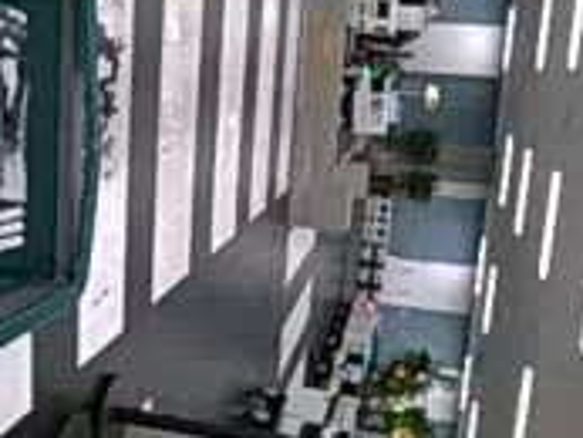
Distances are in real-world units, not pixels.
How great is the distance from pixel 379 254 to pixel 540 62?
5174mm

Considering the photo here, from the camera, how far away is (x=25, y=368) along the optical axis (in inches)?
86.63

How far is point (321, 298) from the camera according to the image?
10.132 meters

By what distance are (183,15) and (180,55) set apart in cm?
18.8

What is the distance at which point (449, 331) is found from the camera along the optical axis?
14.273 meters

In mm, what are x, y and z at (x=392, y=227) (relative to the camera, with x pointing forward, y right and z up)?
(14360, 1911, -152)

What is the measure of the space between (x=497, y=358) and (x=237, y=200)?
7.206 m

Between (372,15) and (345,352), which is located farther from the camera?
(345,352)

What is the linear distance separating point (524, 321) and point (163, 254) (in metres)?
6.781

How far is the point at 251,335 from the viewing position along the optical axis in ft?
18.592

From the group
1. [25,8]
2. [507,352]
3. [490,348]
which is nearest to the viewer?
[25,8]

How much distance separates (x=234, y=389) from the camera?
17.236 ft

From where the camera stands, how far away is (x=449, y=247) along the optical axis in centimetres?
1414.3

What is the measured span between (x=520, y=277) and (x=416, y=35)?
3561mm

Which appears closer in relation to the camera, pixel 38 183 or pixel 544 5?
pixel 38 183

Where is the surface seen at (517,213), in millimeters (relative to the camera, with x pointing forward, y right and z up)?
(10667, 3169, 81)

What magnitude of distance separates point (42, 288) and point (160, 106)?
9.021 ft

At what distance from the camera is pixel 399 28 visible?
31.061 feet

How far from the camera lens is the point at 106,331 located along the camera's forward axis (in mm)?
2794

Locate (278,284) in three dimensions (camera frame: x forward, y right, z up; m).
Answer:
(6.547, -0.135, -0.581)

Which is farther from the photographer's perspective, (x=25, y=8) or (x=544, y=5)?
(x=544, y=5)

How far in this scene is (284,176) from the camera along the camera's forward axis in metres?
6.296

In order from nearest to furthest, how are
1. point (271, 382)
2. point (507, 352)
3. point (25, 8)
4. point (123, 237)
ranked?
point (25, 8) → point (123, 237) → point (271, 382) → point (507, 352)
